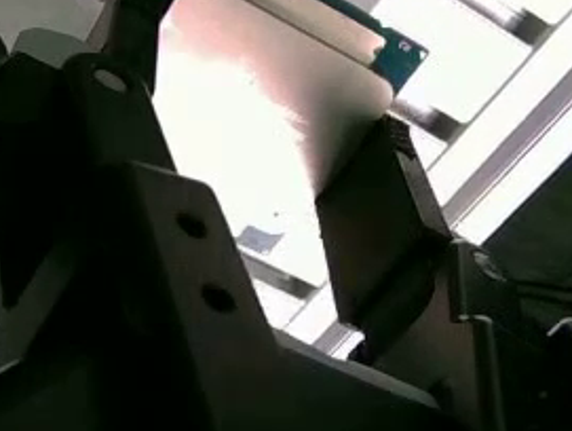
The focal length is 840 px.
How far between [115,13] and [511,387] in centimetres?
8.2

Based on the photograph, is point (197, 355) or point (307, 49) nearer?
point (197, 355)

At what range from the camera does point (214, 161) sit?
150mm

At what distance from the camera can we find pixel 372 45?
0.154 metres

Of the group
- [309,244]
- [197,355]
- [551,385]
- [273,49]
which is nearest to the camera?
[197,355]

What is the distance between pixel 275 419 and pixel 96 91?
0.170 ft

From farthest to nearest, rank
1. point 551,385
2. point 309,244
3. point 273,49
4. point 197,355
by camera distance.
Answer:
point 309,244, point 273,49, point 551,385, point 197,355

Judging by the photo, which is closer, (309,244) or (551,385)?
(551,385)

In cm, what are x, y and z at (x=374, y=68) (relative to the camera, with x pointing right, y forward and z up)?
(1.6, 15.6, 2.7)

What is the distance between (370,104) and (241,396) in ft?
0.299

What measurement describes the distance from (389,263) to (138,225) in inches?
2.36

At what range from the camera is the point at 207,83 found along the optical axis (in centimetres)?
14.2

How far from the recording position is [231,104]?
0.475 ft

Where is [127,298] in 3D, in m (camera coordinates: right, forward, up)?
(-0.016, 0.081, -0.008)

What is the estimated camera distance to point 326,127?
15.2 cm

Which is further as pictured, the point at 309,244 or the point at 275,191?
the point at 309,244

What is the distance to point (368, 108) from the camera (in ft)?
0.503

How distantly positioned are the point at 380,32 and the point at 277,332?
83 millimetres

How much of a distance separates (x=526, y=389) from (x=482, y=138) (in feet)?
0.611

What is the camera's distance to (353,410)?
0.281 ft

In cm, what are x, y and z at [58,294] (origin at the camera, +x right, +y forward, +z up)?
(-2.6, 9.3, -0.9)

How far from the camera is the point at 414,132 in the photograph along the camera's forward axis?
0.893 feet

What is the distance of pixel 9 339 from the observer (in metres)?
0.099
